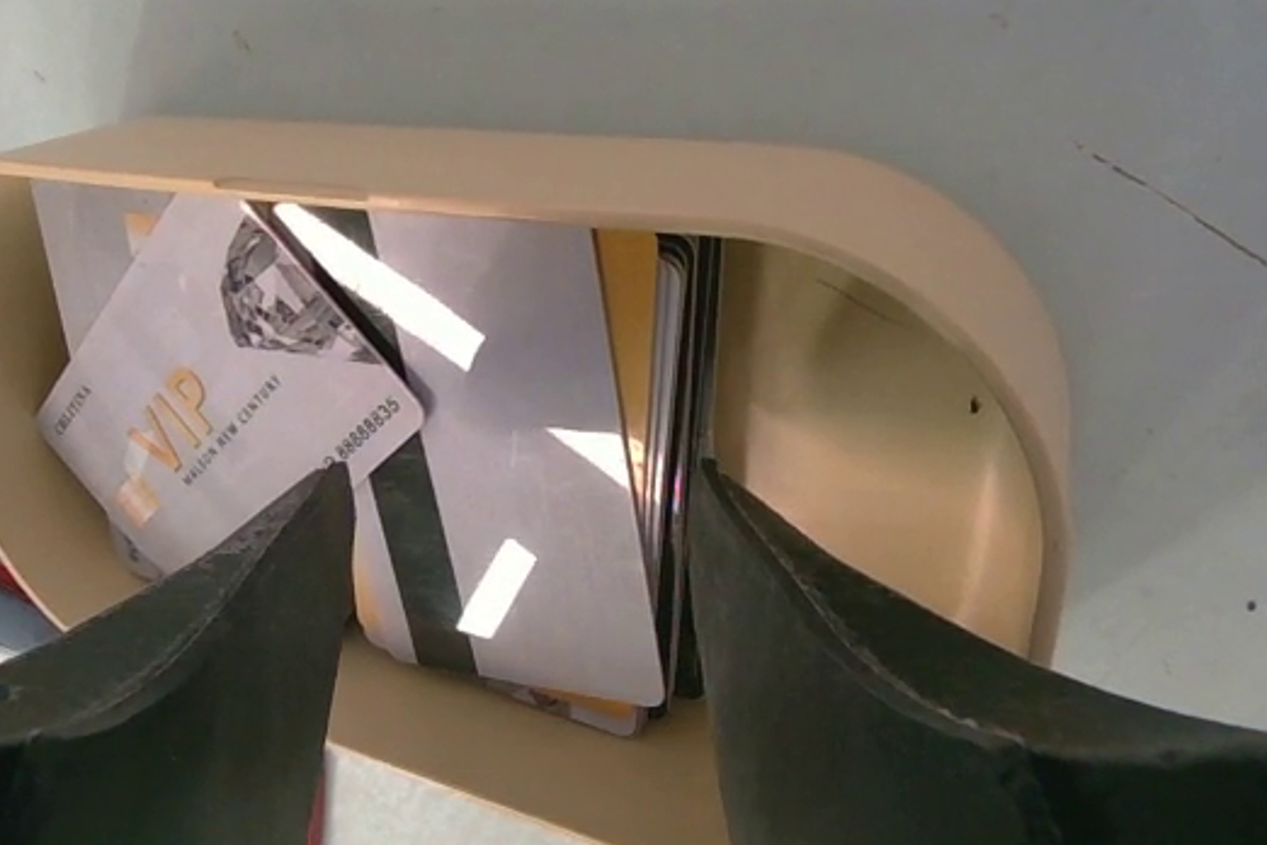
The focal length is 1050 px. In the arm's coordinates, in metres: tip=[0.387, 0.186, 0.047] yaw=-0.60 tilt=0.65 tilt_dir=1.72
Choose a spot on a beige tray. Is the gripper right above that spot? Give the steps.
Beige tray: pixel (894, 394)
Going straight down, the gripper lands at: (542, 465)
Gap right in the image ≈ 0.045 m
Gap up in the image ≈ 0.012 m
Image right, in the arm's axes = (cos(yaw), sin(yaw)) = (cos(-0.60), sin(-0.60)) = (0.825, -0.565)
Image up, in the arm's axes = (-sin(yaw), cos(yaw)) = (0.565, 0.825)
Move = gap right × image right + gap up × image up = 0.045 × (0.825, -0.565) + 0.012 × (0.565, 0.825) = (0.044, -0.016) m
Goal = tip + move = (0.387, 0.186) + (0.044, -0.016) = (0.431, 0.170) m
Length of the move = √(0.044² + (-0.016)²) = 0.047 m
Lined up (within 0.02 m)? 0.047 ≥ 0.02, so no
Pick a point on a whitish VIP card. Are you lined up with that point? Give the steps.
Whitish VIP card: pixel (229, 389)
Going straight down, the gripper lands at: (542, 465)
Gap right in the image ≈ -0.060 m
Gap up in the image ≈ -0.001 m
Image right, in the arm's axes = (cos(yaw), sin(yaw)) = (cos(-0.60), sin(-0.60)) = (0.825, -0.565)
Image up, in the arm's axes = (-sin(yaw), cos(yaw)) = (0.565, 0.825)
Move = gap right × image right + gap up × image up = -0.060 × (0.825, -0.565) + (-0.001) × (0.565, 0.825) = (-0.050, 0.033) m
Goal = tip + move = (0.387, 0.186) + (-0.050, 0.033) = (0.337, 0.219) m
Length of the move = √((-0.050)² + 0.033²) = 0.060 m
Lined up (within 0.02 m)? 0.060 ≥ 0.02, so no
